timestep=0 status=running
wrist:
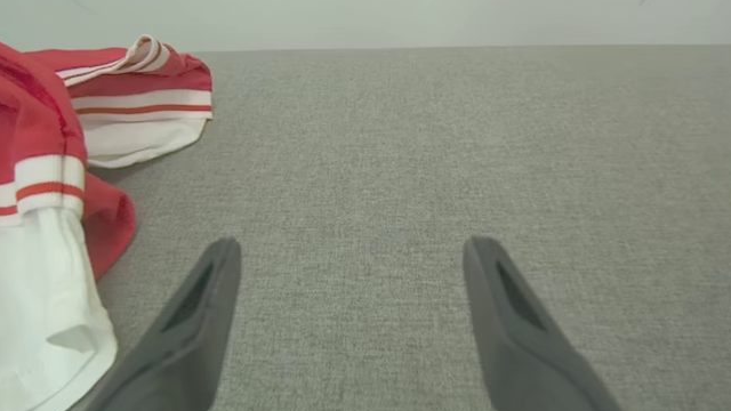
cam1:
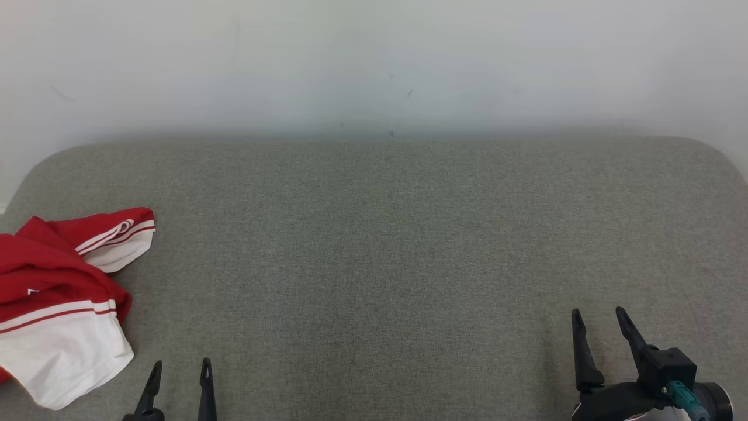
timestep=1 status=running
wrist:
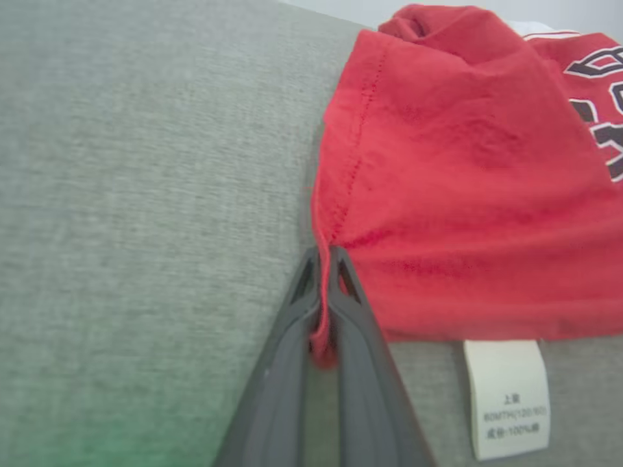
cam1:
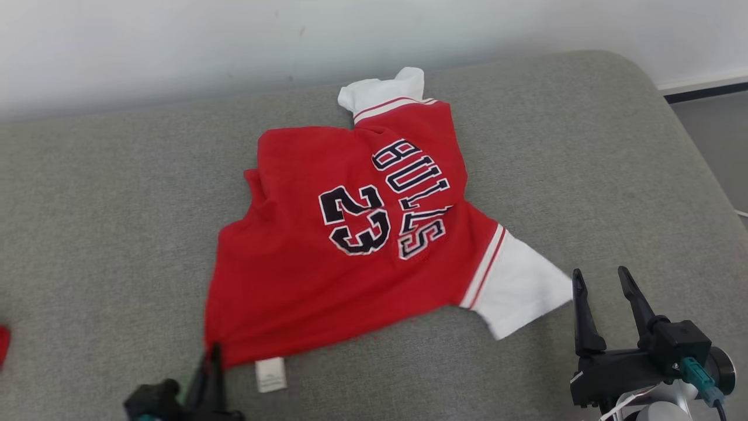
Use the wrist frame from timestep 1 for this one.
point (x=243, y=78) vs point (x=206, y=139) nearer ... point (x=206, y=139)
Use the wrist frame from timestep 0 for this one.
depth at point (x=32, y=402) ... 18 cm
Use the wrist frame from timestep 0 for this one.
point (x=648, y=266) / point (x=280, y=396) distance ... 15 cm
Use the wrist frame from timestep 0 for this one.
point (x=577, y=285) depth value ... 22 cm
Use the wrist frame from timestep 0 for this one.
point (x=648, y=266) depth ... 22 cm
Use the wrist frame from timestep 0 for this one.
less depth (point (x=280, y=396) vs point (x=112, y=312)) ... point (x=280, y=396)
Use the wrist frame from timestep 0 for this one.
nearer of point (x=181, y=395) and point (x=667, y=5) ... point (x=181, y=395)
